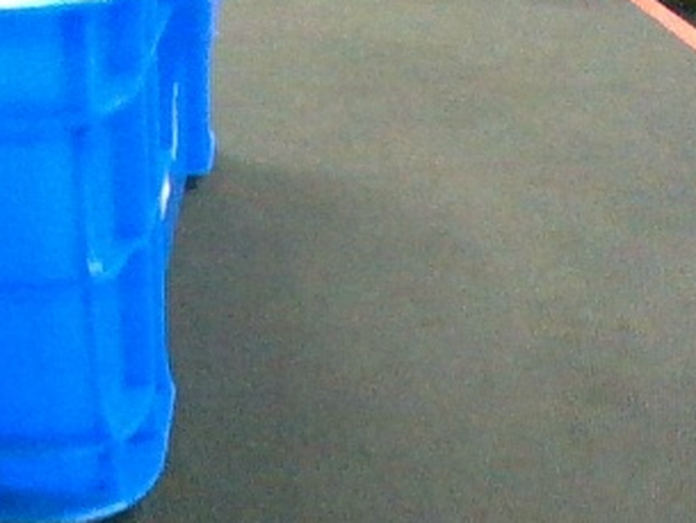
How distant is the point at x=382, y=368 from the point at x=122, y=480 (cm)? Digits only.
=> 13
Distance of the point at x=122, y=480 from the lens (cm)? Digits only.
=> 28
How far back from the lens is the point at x=5, y=190 (cm)? Digits only.
=> 22
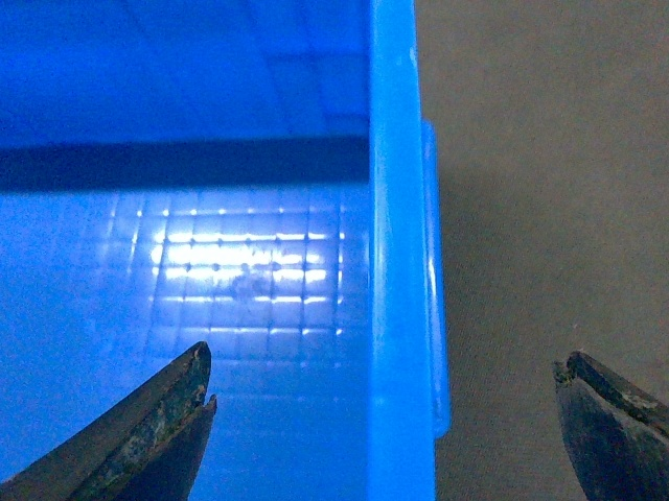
How distant is the point at x=642, y=221 from the point at x=342, y=309 (cm)? Digits only.
=> 22
Distance of the point at x=467, y=87 from the lens (cm)? Digits only.
=> 35
How far back from the lens is the point at x=496, y=463 (cm)? Digits only.
=> 24
